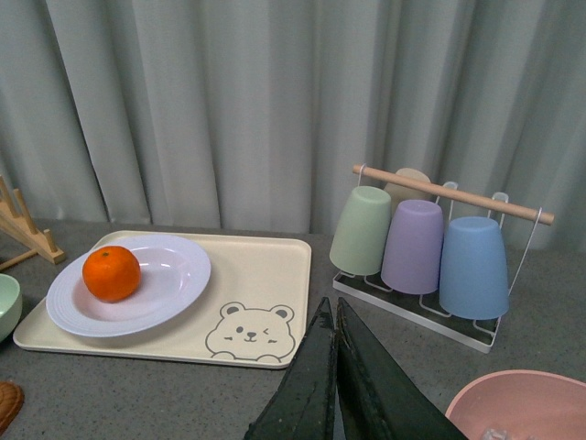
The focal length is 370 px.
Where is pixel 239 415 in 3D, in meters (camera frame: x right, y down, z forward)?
(-0.057, 0.202, 0.384)

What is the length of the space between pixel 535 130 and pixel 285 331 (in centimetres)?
53.4

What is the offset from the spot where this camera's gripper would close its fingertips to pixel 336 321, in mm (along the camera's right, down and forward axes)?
(3, 1, -10)

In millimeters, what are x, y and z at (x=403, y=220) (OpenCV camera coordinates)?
(135, -5, 451)

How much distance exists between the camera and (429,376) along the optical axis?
0.43 m

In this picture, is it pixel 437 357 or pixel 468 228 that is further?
pixel 437 357

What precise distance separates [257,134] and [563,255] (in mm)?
584

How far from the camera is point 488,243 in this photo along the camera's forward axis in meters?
0.40

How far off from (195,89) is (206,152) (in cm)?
10.7

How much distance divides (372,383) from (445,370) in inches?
16.88

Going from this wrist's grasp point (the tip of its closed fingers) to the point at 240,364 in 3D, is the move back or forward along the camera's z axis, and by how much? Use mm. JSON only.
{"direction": "forward", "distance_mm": 330}

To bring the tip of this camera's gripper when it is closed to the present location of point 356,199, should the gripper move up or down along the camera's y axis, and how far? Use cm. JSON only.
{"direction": "up", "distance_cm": 5.6}

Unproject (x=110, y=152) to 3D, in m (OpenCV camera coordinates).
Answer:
(-0.320, -0.126, 0.633)

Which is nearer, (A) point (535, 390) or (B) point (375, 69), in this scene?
(A) point (535, 390)

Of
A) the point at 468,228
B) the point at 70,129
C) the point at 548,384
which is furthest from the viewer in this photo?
the point at 70,129

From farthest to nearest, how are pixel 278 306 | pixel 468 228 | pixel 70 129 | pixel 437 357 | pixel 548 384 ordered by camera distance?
pixel 70 129, pixel 278 306, pixel 437 357, pixel 468 228, pixel 548 384

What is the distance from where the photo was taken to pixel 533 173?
0.64m

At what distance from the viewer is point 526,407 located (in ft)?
1.07

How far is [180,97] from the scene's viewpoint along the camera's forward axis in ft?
1.89

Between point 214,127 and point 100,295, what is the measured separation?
0.32 metres

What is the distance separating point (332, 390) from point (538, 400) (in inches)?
13.92

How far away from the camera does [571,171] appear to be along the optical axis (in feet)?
1.96

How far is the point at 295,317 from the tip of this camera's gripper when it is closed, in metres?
0.42

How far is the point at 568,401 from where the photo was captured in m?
0.31

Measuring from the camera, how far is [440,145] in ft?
2.10

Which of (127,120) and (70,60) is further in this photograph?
(127,120)

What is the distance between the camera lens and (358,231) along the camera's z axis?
0.48m
